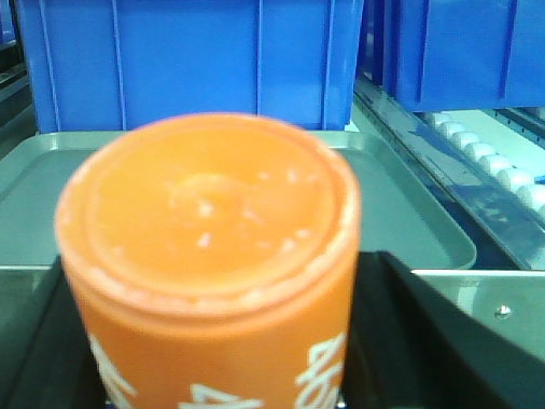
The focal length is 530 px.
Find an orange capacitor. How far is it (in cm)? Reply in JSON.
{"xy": [208, 247], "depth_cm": 7.6}
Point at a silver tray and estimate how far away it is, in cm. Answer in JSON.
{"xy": [2, 215], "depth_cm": 41.5}
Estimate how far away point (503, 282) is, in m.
0.298
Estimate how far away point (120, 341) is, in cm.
7.5
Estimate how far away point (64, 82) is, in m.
0.521
